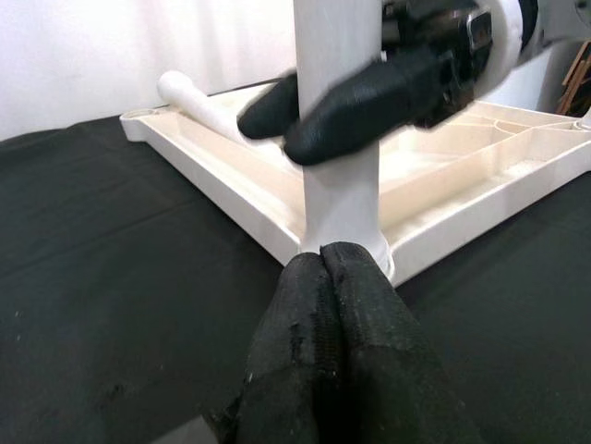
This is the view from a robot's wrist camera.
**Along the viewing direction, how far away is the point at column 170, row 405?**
about 19.7 cm

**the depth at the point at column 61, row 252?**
about 32.2 cm

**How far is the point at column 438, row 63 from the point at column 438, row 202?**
about 19.6 cm

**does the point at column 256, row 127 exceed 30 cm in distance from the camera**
no

